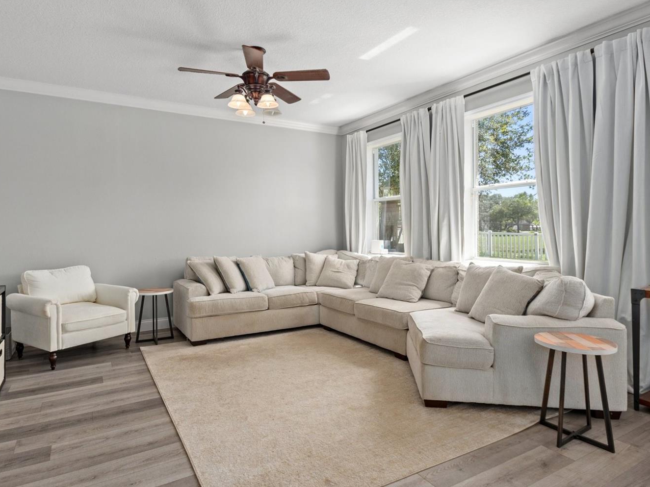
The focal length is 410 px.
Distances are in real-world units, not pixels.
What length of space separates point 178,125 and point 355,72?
8.12 feet

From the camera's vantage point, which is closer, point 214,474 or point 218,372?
point 214,474

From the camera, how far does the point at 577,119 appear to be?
3413 millimetres

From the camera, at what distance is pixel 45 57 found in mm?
3728

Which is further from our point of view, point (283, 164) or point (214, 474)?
point (283, 164)

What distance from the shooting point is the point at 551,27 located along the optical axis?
3.36m

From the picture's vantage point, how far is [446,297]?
428 centimetres

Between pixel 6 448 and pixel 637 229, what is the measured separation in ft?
14.1

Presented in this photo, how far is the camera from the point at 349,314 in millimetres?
4600

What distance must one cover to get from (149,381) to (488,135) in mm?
4142

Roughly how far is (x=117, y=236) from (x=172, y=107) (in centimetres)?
179

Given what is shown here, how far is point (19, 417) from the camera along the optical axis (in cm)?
266

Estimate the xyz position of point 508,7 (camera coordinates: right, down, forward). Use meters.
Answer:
(1.35, -1.75, 3.04)

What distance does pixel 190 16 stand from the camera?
3046 mm

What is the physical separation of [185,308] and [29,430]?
209 cm

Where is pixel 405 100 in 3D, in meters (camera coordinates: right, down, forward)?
(1.03, -1.84, 5.25)

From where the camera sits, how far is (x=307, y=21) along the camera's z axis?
317 centimetres

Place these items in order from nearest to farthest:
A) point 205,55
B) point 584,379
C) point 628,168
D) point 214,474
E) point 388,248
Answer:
point 214,474
point 584,379
point 628,168
point 205,55
point 388,248

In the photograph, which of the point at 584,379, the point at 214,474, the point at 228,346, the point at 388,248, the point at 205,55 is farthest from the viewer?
the point at 388,248

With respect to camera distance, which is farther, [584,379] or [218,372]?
[218,372]

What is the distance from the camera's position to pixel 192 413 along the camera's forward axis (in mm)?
2745

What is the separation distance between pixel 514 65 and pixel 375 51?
4.58ft

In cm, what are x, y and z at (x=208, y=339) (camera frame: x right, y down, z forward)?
(-129, 105, 450)
